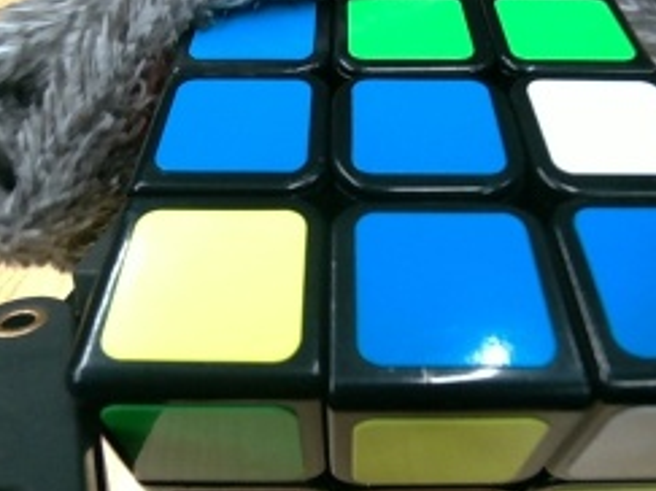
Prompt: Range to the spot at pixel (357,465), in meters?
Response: about 0.070 meters

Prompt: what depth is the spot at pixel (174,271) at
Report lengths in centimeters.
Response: about 6.5 centimeters

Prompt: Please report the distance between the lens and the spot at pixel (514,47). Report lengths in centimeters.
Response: about 8.2 centimeters

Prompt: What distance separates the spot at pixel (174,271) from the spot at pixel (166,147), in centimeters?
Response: about 1.8 centimeters

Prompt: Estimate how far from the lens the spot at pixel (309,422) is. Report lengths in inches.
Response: about 2.4 inches

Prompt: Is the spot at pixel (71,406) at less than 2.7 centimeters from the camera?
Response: no

